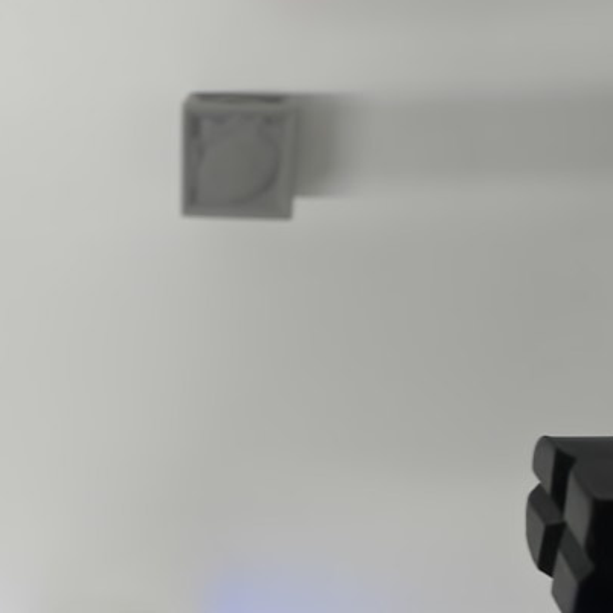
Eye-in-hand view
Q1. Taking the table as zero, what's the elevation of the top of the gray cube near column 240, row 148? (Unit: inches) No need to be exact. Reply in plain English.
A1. It reaches 2 inches.

